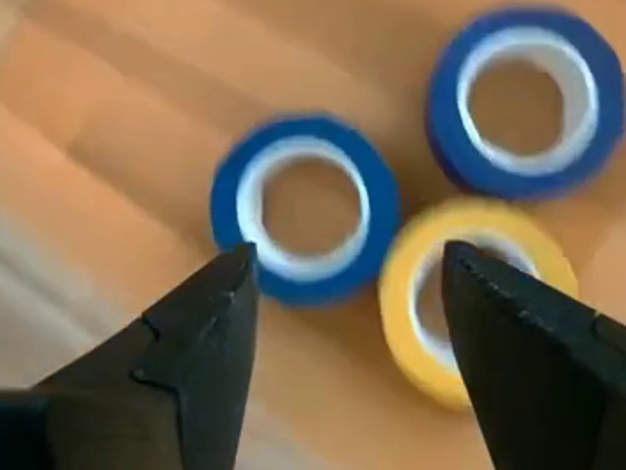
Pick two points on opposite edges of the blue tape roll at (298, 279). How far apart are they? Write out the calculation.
Physical span ≈ 6.1 cm
Opposite edges: (243, 142), (373, 277)
Apparent span = √((373 − 243)² + (277 − 142)²) = 187 px
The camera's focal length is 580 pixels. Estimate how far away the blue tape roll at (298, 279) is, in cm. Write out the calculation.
Depth = focal length × physical span ÷ apparent span = 580 × 6.1 ÷ 187 = 18.9 cm
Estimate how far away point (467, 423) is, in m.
0.202
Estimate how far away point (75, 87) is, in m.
0.228
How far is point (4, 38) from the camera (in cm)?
23.3
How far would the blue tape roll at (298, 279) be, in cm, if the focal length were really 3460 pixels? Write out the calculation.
Depth = focal length × physical span ÷ apparent span = 3460 × 6.1 ÷ 187 = 112.9 cm
